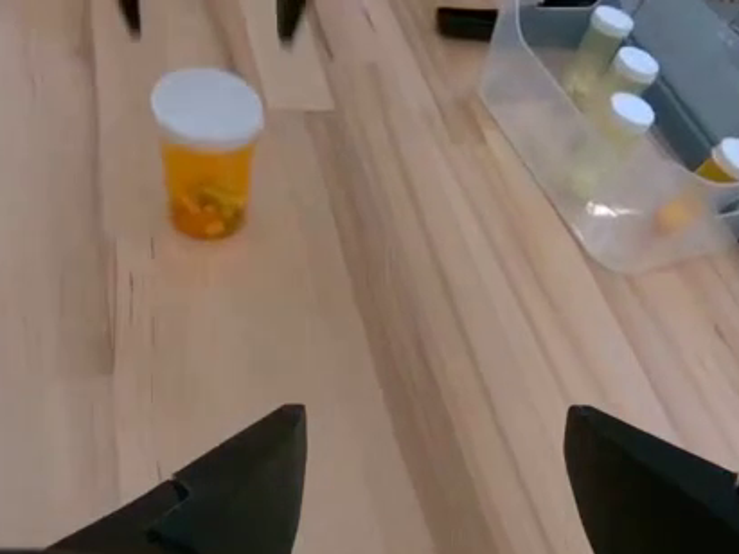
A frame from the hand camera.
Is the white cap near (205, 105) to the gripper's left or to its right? Left, as far as I can tell.
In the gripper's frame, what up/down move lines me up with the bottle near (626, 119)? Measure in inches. The gripper's vertical error to the bottle near (626, 119), expressed in its own frame, is 2.0 in up.
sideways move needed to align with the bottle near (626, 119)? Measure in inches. It comes to 4.7 in to the right.
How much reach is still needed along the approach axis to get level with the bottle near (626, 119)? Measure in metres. The bottle near (626, 119) is 0.241 m ahead.
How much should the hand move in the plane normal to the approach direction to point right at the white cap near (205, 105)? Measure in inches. Move 3.4 in to the left and 2.3 in up.
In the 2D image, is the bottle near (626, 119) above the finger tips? Yes.
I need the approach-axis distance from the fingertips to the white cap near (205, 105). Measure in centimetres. Close to 16.2 cm.
